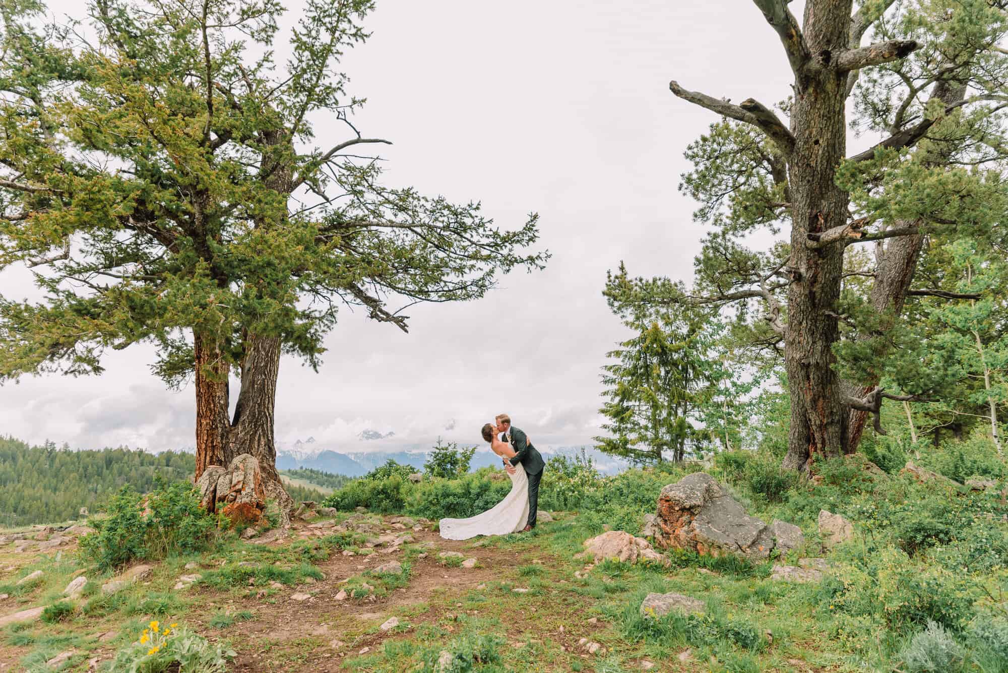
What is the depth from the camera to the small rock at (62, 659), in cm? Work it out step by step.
Edges: (49, 666), (72, 651)
True size parallel to the image plane ≈ 23.9 cm
Size in the image = sqrt((72 - 49)^2 + (666 - 651)^2) = 27 px
Focal length ≈ 480 px
Distance from the camera = focal length * true size / size in the image = 480 * 23.9 / 27 = 424.9 cm
